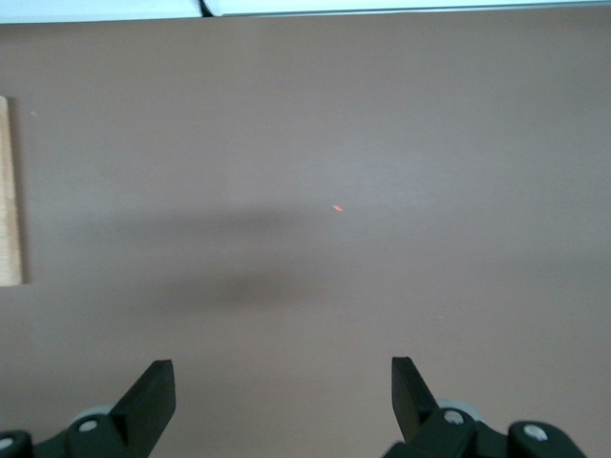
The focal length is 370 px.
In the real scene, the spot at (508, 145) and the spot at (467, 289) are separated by 188 millimetres, point to point.
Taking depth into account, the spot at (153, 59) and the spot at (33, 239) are 277 millimetres apart.
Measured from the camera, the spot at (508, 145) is 456 millimetres away.
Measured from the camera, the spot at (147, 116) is 460 millimetres away.
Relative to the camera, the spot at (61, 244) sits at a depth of 473 millimetres.
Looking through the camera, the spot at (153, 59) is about 454 millimetres away.
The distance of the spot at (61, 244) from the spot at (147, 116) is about 199 millimetres.
